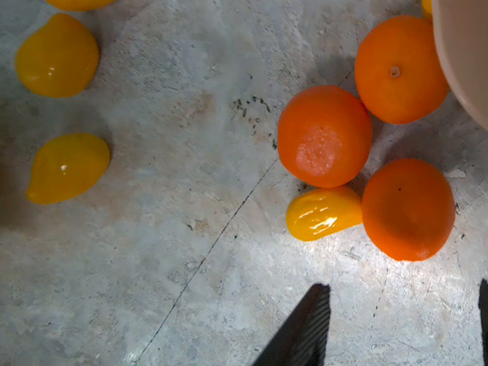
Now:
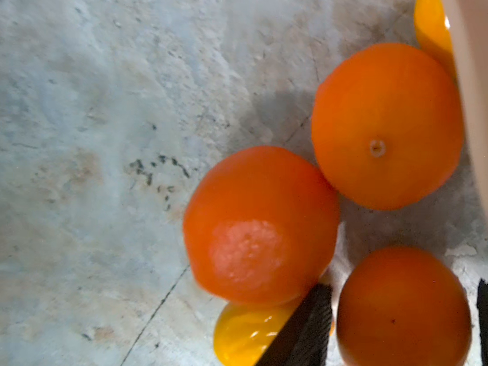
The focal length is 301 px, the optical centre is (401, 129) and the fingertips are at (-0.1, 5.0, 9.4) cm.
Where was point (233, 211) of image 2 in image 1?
[308, 115]
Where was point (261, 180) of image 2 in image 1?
[325, 102]
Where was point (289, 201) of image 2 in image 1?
[342, 115]
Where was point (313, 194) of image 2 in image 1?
[356, 113]
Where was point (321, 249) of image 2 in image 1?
[359, 153]
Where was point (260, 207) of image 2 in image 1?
[325, 118]
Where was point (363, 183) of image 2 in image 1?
[386, 100]
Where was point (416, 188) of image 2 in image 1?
[420, 102]
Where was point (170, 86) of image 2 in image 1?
[264, 50]
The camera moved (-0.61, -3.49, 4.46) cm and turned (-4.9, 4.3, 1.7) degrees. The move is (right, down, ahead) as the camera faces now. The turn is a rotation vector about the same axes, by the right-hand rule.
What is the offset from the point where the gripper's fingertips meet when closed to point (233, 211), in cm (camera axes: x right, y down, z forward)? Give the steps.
Same point in image 1: (308, 115)
Lens distortion: small
With the camera's turn undone = (308, 115) rotated by (4.9, -4.3, -1.7) degrees = (281, 92)
Parallax in y = 92 - 211 = -119 px
Pixels from centre = 92 - 129 = -37 px
Depth = (focal length * move down - pixels from centre * move ahead) / parallax = (301 * (-3.49) - (-37) * 4.46) / (-119) = (-1050.49 - (-165.02)) / (-119) = -885.47 / (-119) = 7.4 cm
Right of the camera = (x - centre x) * depth / focal length = (233 - 401) * 7.4 / 301 = -4.1 cm
Down from the camera = (y - centre y) * depth / focal length = (211 - 129) * 7.4 / 301 = 2.0 cm
From the fingertips = (right, down, depth) - fingertips = (-4.1, 2.0, 7.4) - (-0.1, 5.0, 9.4) = (-4.0, -3.0, -2.0) cm
Between the fingers? no
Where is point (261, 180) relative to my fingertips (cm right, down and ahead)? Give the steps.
Same point in image 1: (325, 102)
Lens distortion: small
With the camera's turn undone = (325, 102) rotated by (4.9, -4.3, -1.7) degrees = (298, 78)
Parallax in y = 78 - 180 = -102 px
Pixels from centre = 78 - 129 = -51 px
Depth = (focal length * move down - pixels from centre * move ahead) / parallax = (301 * (-3.49) - (-51) * 4.46) / (-102) = (-1050.49 - (-227.46)) / (-102) = -823.03 / (-102) = 8.1 cm
Right of the camera = (x - centre x) * depth / focal length = (261 - 401) * 8.1 / 301 = -3.8 cm
Down from the camera = (y - centre y) * depth / focal length = (180 - 129) * 8.1 / 301 = 1.4 cm
From the fingertips = (right, down, depth) - fingertips = (-3.8, 1.4, 8.1) - (-0.1, 5.0, 9.4) = (-3.7, -3.6, -1.3) cm
Between the fingers? no
